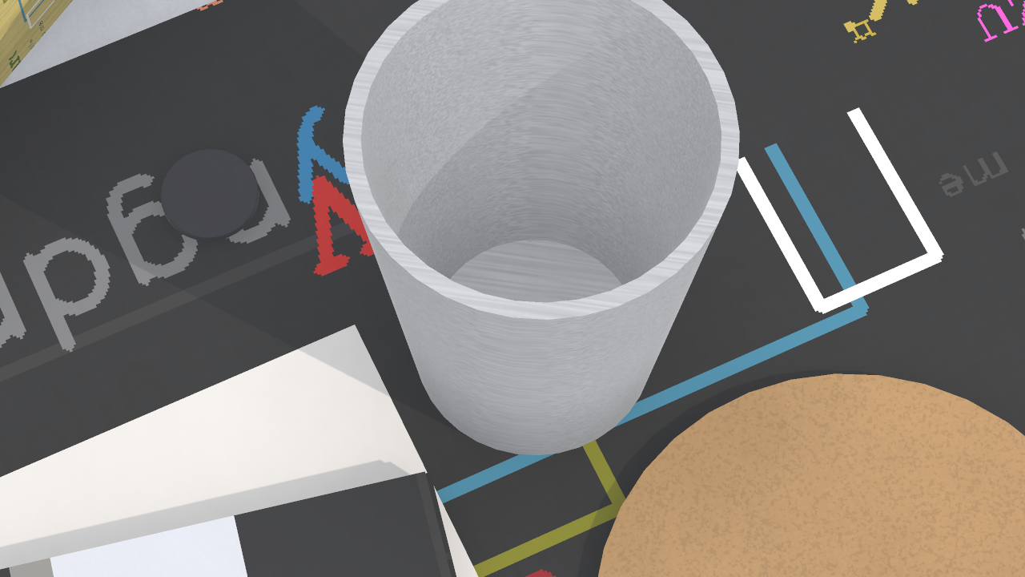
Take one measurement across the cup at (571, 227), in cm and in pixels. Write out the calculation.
Actual span ≈ 5.7 cm
Endpoints: (364, 227), (715, 227)
Apparent span = 715 - 364 = 351 px
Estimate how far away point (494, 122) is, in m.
0.55
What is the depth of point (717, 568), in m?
0.56
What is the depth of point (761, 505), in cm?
57.0
